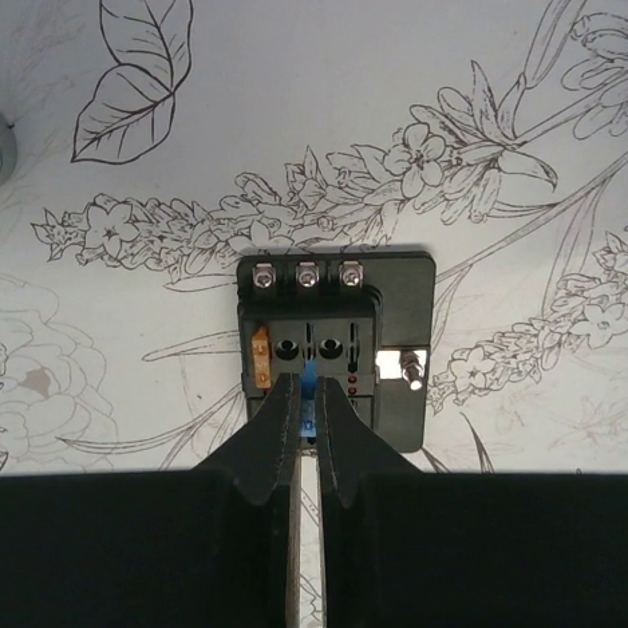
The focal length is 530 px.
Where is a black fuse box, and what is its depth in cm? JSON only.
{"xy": [336, 315], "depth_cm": 17.5}
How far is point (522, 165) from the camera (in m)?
0.176
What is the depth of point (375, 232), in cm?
18.5
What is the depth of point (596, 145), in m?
0.173
